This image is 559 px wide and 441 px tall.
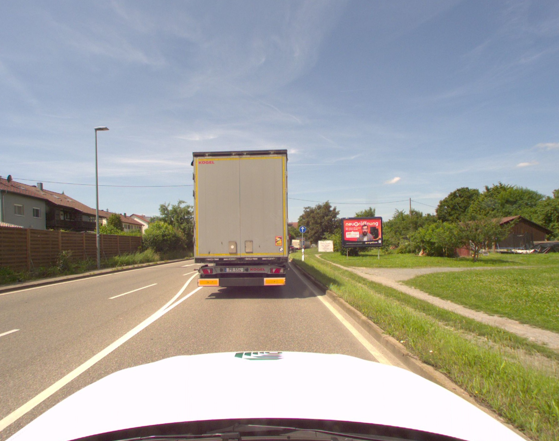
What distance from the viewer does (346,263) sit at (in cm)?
2464

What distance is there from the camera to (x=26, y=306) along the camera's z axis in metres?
6.60

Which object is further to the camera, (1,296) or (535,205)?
(535,205)

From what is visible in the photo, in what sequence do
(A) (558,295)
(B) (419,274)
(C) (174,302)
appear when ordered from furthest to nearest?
1. (B) (419,274)
2. (A) (558,295)
3. (C) (174,302)

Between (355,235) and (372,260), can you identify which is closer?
(372,260)

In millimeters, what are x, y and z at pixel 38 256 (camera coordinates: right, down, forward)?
(-10613, 1550, 11850)

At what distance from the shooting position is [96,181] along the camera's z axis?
16.0 metres

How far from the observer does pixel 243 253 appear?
776 centimetres

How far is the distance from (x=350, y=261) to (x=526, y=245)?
24813mm

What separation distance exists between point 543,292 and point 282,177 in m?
8.86

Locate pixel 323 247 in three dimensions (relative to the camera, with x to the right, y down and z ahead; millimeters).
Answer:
(6901, 4427, 47678)

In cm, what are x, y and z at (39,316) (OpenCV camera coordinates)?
(-507, 200, 560)

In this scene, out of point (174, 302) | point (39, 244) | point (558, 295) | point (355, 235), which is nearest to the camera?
point (174, 302)

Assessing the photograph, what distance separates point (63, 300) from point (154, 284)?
334cm

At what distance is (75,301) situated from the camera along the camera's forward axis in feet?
23.7

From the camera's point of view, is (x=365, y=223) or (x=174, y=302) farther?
(x=365, y=223)

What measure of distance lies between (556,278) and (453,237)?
39.6 ft

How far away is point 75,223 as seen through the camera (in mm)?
39463

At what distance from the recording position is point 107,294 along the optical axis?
26.9 ft

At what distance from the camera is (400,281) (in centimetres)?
1387

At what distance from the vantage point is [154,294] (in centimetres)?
842

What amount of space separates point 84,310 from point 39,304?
170cm

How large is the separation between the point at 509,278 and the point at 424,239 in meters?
18.1
